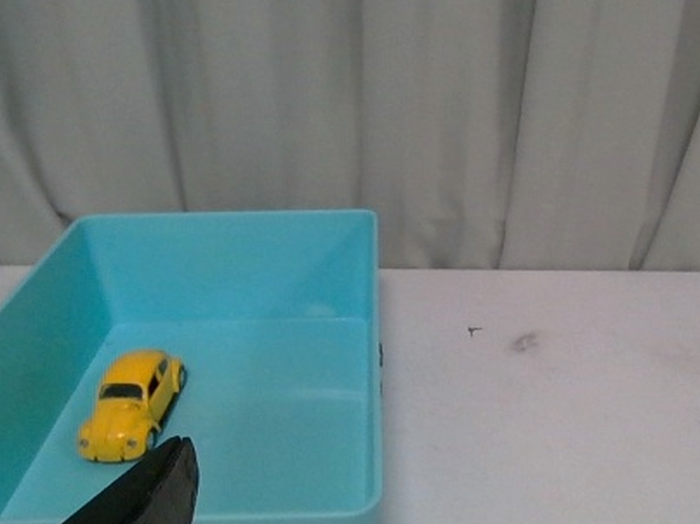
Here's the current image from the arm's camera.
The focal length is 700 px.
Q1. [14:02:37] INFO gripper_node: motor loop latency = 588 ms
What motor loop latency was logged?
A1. 588 ms

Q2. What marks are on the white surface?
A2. Small dark marks and a smudge.

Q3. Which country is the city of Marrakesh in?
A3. Morocco

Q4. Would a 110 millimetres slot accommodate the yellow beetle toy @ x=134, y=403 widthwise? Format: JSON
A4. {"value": true}

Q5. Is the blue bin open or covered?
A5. The blue bin is open at the top.

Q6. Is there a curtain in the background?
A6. Yes, a grey curtain hangs at the back.

